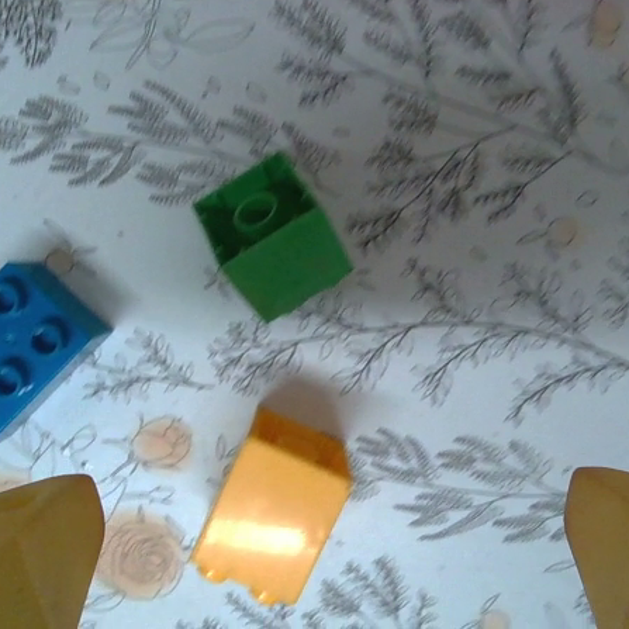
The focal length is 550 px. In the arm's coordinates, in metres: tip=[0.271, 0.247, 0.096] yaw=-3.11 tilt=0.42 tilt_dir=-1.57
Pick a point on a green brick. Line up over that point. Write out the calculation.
Green brick: pixel (279, 252)
Going straight down, the gripper lands at: (328, 398)
Offset right in the image ≈ -0.014 m
Offset up in the image ≈ 0.045 m
Image right, in the arm's axes = (cos(yaw), sin(yaw)) = (cos(-3.11), sin(-3.11)) = (-1.000, -0.032)
Image up, in the arm's axes = (-sin(yaw), cos(yaw)) = (0.032, -1.000)
Move = offset right × image right + offset up × image up = -0.014 × (-1.000, -0.032) + 0.045 × (0.032, -1.000) = (0.015, -0.045) m
New position = tip + move = (0.271, 0.247) + (0.015, -0.045) = (0.286, 0.202) m
Length of the move = √(0.015² + (-0.045)²) = 0.047 m
Lined up to begin with (within 0.02 m)? 0.047 ≥ 0.02, so no
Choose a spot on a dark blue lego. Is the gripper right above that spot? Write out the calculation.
Dark blue lego: pixel (17, 339)
Going straight down, the gripper lands at: (328, 398)
Offset right in the image ≈ -0.087 m
Offset up in the image ≈ 0.023 m
Image right, in the arm's axes = (cos(yaw), sin(yaw)) = (cos(-3.11), sin(-3.11)) = (-1.000, -0.032)
Image up, in the arm's axes = (-sin(yaw), cos(yaw)) = (0.032, -1.000)
Move = offset right × image right + offset up × image up = -0.087 × (-1.000, -0.032) + 0.023 × (0.032, -1.000) = (0.088, -0.020) m
New position = tip + move = (0.271, 0.247) + (0.088, -0.020) = (0.359, 0.227) m
Length of the move = √(0.088² + (-0.020)²) = 0.090 m
Lined up (within 0.02 m)? 0.090 ≥ 0.02, so no
